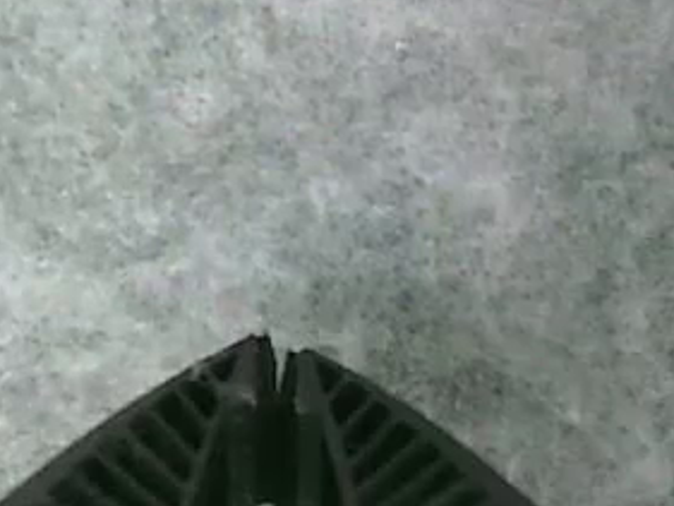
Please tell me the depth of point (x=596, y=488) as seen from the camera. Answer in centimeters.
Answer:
13.3 cm
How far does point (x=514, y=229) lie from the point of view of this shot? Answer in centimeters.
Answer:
13.5 cm
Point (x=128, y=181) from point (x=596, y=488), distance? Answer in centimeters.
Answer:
6.9 cm
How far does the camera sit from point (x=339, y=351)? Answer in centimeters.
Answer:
13.5 cm
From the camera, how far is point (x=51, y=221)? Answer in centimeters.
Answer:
13.6 cm
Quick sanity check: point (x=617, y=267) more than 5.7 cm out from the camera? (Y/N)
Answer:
Y
